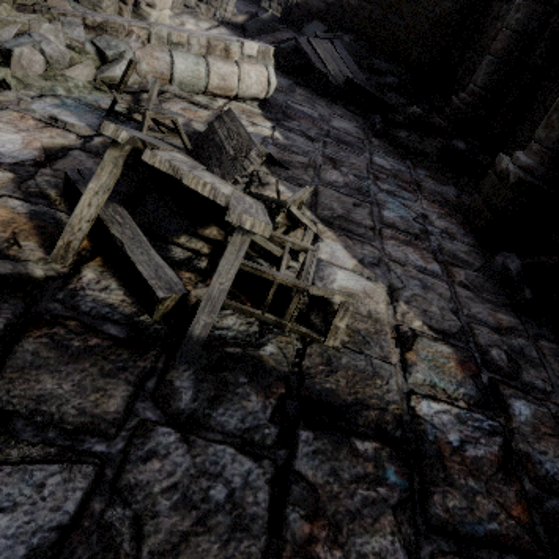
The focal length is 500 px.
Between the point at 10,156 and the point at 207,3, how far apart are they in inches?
511

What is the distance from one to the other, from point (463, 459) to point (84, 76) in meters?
6.82

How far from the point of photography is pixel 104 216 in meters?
4.34

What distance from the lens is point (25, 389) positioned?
10.1 ft

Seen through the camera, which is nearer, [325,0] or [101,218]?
[101,218]

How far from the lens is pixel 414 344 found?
4834 mm

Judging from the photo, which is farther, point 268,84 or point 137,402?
point 268,84

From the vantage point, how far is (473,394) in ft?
14.7

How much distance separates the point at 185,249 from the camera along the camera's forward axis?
15.7ft

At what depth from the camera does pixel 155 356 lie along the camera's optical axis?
3591 mm

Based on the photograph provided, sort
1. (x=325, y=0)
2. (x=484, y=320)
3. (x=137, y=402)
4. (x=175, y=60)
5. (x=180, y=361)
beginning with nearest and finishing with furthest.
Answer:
(x=137, y=402)
(x=180, y=361)
(x=484, y=320)
(x=175, y=60)
(x=325, y=0)

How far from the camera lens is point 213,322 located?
147 inches

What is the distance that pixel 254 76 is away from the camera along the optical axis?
908 cm

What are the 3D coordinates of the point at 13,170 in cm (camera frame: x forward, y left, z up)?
(486, 248, 103)

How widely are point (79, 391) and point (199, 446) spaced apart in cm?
80

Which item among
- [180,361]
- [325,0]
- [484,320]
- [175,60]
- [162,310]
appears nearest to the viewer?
[180,361]

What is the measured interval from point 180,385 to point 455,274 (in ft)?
14.3

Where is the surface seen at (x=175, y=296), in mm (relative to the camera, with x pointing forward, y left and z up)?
(3869, 772, -120)

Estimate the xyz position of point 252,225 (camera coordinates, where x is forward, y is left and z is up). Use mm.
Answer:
(3871, 197, 419)

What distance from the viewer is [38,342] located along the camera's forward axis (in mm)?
3358

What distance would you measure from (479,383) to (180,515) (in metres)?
3.06

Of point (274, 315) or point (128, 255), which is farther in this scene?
point (274, 315)

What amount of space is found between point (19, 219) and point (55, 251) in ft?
1.93
